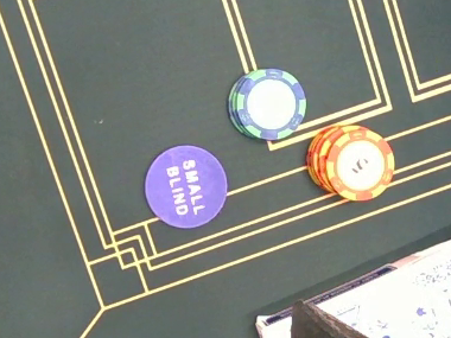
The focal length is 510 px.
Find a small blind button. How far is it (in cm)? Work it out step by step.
Position in the image: (185, 187)
Endpoints: (145, 187), (228, 187)
Span in pixels = 228 - 145 = 83 px
Actual span ≈ 4.8 cm
Depth = focal length · actual span / span in pixels = 510 · 4.8 / 83 = 29.5 cm
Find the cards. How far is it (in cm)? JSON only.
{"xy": [398, 301], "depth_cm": 29.3}
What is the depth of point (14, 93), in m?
0.284
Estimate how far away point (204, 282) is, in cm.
30.1
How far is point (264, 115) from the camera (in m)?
0.286
